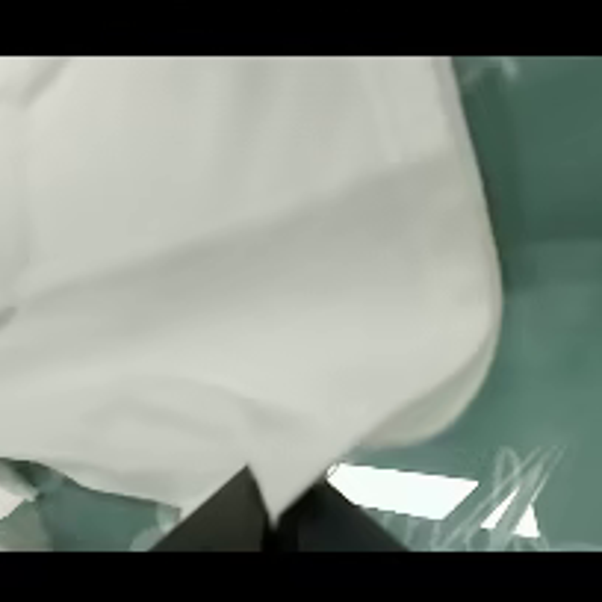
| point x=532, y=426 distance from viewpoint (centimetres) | 19 |
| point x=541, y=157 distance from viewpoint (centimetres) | 16 |
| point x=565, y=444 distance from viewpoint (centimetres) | 18 |
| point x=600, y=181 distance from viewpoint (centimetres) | 15 |
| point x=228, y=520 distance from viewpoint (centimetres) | 14 |
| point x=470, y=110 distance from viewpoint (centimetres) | 17 |
